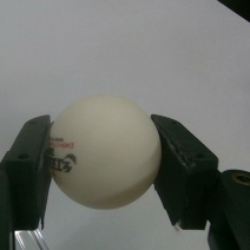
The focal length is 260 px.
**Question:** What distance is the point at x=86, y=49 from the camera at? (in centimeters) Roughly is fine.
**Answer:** Approx. 33 cm

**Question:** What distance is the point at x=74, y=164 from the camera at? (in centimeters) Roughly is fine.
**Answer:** Approx. 8 cm

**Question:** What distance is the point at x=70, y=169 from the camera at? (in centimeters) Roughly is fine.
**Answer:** Approx. 8 cm

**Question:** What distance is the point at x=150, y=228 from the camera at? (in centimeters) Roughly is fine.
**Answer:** Approx. 22 cm

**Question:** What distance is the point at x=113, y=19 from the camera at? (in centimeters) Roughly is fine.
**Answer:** Approx. 39 cm

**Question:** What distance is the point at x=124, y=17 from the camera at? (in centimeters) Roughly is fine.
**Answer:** Approx. 41 cm

